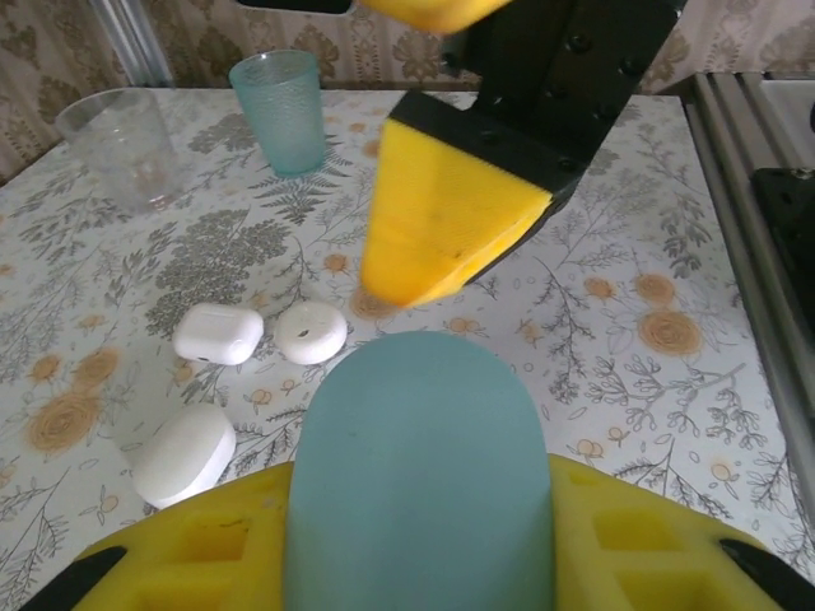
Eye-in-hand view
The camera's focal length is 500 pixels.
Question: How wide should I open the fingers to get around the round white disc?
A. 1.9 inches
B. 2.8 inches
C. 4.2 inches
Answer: A

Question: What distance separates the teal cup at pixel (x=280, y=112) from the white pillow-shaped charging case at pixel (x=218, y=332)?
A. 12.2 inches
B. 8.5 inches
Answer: B

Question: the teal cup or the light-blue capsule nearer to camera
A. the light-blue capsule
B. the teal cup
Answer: A

